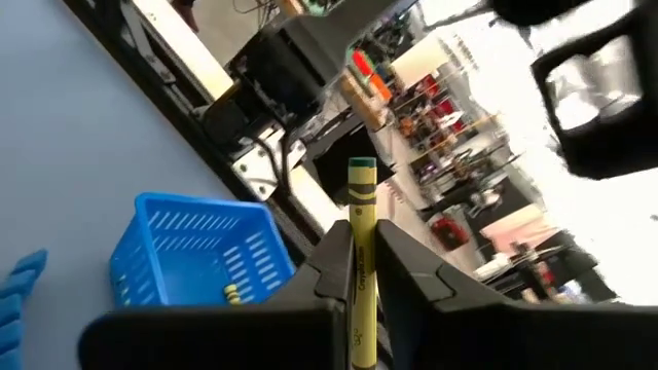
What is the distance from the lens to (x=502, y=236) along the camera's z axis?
3437 mm

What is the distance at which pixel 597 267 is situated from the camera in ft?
9.210

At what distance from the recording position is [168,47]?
374 mm

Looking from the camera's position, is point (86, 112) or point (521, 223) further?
point (521, 223)

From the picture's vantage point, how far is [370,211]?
3.94 inches

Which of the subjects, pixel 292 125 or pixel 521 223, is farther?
pixel 521 223

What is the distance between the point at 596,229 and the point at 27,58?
12.976ft

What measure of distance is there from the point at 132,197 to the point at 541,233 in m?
3.804

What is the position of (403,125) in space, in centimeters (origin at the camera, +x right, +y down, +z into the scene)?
(94.0, -72.4, 414.3)

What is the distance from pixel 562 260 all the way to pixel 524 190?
0.814m

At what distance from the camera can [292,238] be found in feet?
1.180

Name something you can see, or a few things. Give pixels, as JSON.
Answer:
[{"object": "yellow crayon", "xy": [360, 271]}]

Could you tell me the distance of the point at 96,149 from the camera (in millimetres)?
248

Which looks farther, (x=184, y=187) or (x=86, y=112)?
(x=184, y=187)

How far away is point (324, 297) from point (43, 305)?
0.186m

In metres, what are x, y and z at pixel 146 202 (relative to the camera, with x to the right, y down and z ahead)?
(-0.102, 0.010, 0.187)

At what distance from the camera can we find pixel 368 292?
0.329 ft

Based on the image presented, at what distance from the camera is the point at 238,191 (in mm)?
353
